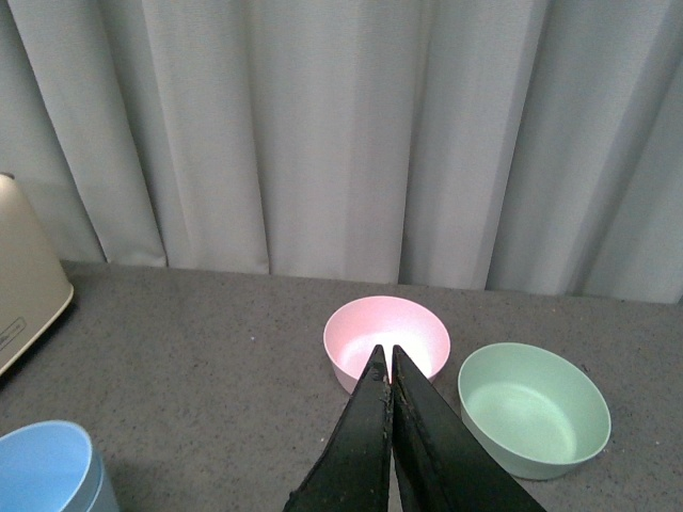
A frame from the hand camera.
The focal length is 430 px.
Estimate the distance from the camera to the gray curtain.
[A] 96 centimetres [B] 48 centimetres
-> B
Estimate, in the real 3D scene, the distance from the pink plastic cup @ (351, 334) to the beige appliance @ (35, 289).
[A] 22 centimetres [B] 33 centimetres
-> B
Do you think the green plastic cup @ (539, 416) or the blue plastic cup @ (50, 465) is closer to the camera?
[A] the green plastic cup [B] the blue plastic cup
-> B
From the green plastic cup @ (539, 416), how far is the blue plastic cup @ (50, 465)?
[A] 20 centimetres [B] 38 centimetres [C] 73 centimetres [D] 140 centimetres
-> B
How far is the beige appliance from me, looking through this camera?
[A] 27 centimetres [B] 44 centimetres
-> B
